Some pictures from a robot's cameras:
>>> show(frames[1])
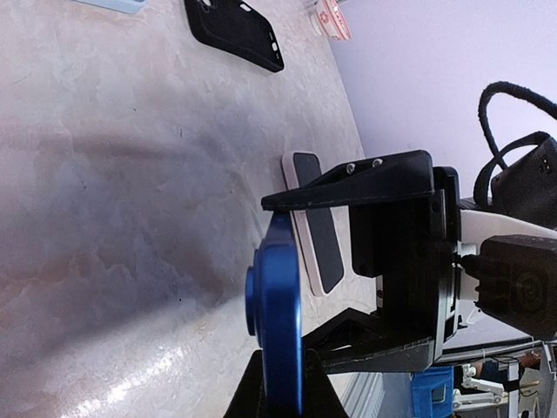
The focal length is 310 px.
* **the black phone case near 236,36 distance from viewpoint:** 26.3cm.
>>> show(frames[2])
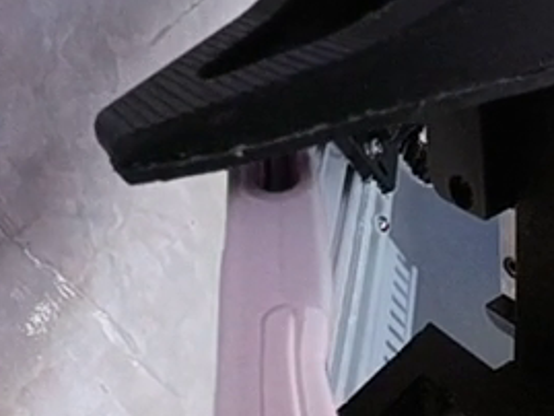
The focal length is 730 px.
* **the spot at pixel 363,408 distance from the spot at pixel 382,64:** 10.1cm.
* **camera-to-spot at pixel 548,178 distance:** 13.6cm.
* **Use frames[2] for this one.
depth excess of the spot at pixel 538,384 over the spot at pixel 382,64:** 7.0cm.
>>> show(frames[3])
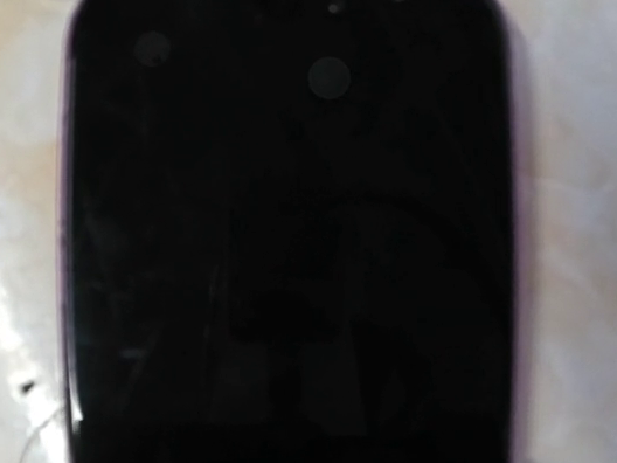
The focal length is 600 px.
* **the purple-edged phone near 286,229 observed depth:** 8.8cm.
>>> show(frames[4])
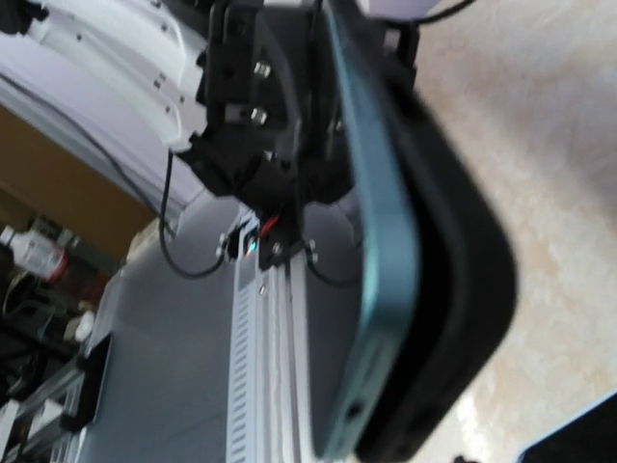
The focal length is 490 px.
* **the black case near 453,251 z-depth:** 7.0cm.
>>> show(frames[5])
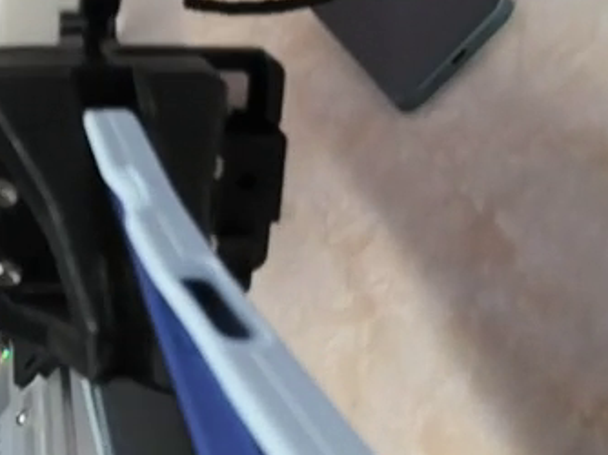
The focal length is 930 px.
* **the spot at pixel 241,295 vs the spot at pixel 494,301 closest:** The spot at pixel 241,295.
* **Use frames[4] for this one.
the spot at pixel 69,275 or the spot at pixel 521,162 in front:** The spot at pixel 521,162.
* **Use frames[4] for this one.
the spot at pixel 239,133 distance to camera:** 51.3cm.
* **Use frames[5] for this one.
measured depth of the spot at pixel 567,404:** 27.1cm.
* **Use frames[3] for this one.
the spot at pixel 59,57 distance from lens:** 9.6cm.
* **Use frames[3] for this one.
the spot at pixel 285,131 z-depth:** 8.8cm.
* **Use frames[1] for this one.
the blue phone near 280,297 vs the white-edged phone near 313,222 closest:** The blue phone.
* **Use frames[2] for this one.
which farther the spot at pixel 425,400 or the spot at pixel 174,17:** The spot at pixel 174,17.
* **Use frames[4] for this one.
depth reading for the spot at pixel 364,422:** 9.4cm.
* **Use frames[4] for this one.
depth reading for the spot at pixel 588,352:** 25.3cm.
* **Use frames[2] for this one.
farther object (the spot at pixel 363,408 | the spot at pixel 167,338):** The spot at pixel 167,338.
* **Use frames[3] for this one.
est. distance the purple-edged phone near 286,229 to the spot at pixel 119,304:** 2.8cm.
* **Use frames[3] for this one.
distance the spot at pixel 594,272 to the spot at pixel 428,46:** 4.8cm.
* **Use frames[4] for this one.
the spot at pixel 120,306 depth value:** 83.5cm.
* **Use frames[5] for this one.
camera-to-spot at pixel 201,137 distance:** 20.4cm.
